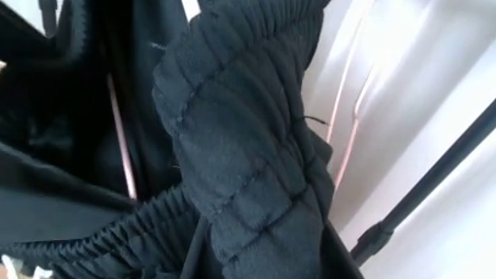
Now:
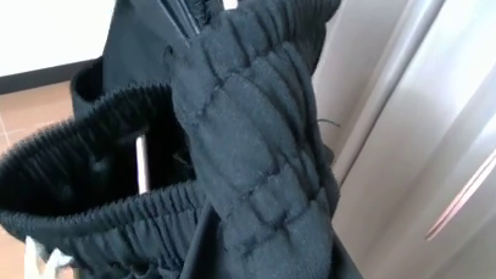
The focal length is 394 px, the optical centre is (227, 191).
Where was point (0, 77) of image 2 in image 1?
out of view
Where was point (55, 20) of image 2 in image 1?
out of view
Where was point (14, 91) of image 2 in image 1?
out of view
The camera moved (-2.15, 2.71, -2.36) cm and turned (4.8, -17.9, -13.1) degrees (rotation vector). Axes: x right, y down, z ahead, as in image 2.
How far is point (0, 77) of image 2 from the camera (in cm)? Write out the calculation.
Same point in image 1: out of view, so can't triangulate
Estimated depth: about 172.9 cm
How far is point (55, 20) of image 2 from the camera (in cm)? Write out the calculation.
Same point in image 1: out of view, so can't triangulate
Estimated depth: about 175.1 cm
